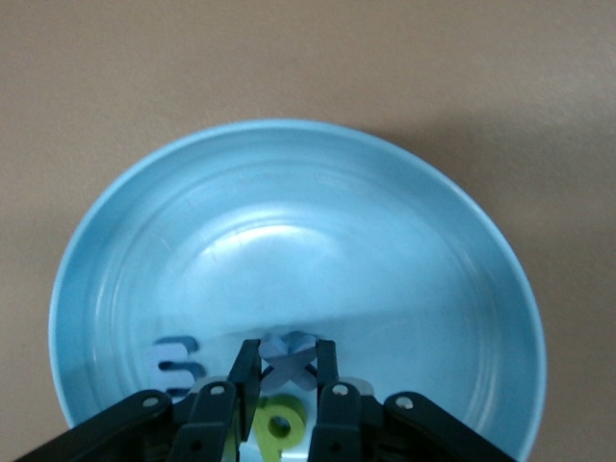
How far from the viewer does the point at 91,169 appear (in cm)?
17.0

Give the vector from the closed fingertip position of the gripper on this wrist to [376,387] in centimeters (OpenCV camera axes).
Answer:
(4.0, 0.7, 0.5)

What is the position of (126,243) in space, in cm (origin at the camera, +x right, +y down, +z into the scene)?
(-8.1, 0.4, 16.3)

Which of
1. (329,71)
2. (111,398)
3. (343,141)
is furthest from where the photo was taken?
(111,398)

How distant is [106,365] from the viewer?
0.17 metres

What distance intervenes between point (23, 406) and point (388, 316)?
0.655ft

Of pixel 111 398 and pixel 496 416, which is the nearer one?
pixel 496 416

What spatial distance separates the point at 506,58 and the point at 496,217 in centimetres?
6.2

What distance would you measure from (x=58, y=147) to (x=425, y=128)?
0.539ft

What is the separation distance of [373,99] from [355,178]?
0.03 m

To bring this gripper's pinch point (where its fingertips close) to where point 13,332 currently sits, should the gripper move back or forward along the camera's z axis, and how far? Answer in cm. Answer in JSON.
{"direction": "forward", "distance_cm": 2.7}

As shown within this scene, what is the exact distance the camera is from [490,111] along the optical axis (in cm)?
14.7

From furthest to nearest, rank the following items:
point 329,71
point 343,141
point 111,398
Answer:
1. point 111,398
2. point 329,71
3. point 343,141

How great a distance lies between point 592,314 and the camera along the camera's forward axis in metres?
0.16

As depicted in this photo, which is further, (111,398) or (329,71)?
(111,398)

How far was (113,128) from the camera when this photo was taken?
0.543 ft

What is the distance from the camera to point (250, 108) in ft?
0.52

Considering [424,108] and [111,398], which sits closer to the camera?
[424,108]

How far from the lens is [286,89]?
15.4 centimetres

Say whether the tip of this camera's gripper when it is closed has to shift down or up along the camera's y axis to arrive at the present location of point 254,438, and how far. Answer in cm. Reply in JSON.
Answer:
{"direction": "down", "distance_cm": 3.7}

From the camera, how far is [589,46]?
0.14 meters

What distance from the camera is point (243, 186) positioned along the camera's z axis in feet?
0.51

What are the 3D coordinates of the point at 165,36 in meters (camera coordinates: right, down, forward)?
(-0.061, -0.084, 0.156)

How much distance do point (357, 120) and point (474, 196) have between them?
5.8cm

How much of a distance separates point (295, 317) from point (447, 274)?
6.8 cm

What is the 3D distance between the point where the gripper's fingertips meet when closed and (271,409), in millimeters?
20

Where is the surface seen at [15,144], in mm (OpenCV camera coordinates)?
(-137, -42, 172)
